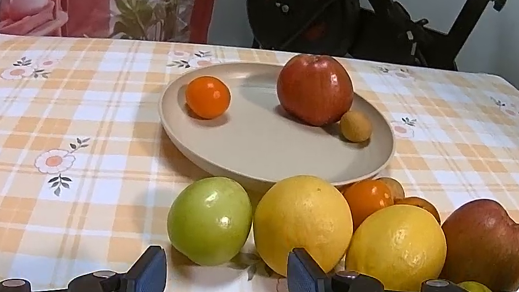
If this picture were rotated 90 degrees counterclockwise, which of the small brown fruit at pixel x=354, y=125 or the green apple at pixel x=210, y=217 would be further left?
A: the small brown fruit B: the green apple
A
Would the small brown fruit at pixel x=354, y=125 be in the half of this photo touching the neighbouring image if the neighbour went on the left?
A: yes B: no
B
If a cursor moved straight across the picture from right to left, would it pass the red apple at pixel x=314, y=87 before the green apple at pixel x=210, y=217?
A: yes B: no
A
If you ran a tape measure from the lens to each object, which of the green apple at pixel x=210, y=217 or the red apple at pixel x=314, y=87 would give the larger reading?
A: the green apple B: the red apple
B
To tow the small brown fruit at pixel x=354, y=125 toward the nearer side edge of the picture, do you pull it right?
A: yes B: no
A
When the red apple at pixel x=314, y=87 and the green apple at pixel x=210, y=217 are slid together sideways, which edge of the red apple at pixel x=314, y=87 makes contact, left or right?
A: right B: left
B
